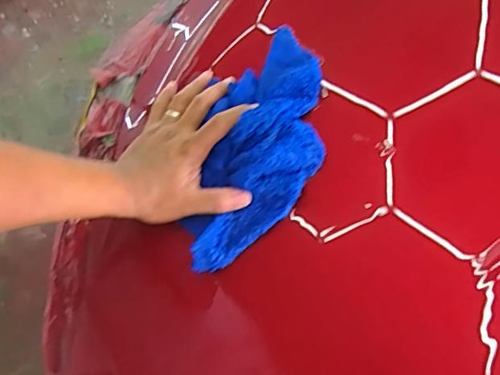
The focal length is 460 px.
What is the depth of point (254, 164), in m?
0.453
